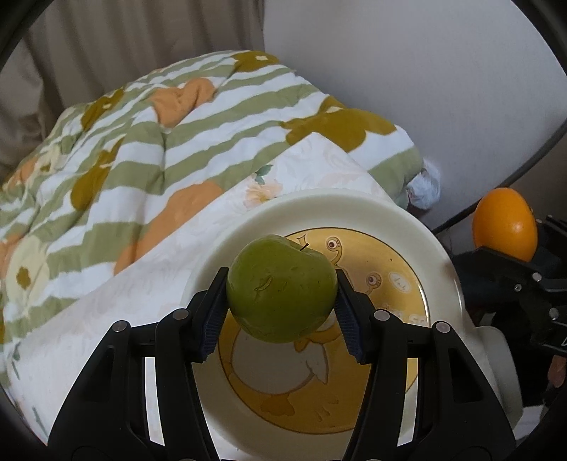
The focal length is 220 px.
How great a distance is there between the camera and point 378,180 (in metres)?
0.353

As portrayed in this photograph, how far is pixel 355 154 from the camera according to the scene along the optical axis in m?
0.353

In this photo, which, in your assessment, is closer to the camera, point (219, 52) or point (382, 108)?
point (382, 108)

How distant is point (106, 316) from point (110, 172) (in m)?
0.348

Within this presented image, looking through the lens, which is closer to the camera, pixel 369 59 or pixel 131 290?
pixel 131 290

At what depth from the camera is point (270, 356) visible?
0.405ft

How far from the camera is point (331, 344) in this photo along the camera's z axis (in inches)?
5.05

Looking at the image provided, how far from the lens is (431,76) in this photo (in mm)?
381

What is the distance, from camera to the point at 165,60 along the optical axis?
2.510 ft

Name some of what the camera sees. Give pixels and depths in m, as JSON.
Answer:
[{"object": "white flowered cloth", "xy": [148, 277], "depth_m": 0.155}, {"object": "green-striped quilt", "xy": [148, 128], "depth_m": 0.437}, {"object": "green apple", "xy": [281, 287], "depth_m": 0.081}, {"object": "cream plate", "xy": [358, 209], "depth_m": 0.154}]

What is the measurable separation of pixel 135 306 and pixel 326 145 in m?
0.228

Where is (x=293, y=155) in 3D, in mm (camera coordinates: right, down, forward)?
(11, -59, 204)

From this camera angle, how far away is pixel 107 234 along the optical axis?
0.286 meters

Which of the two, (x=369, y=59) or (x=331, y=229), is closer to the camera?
(x=331, y=229)

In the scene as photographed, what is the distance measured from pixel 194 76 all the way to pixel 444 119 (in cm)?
80.6

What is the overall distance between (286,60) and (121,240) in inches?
38.35

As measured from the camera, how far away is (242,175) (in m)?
0.363

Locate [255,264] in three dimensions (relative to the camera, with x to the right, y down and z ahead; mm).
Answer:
(-11, 19, 86)
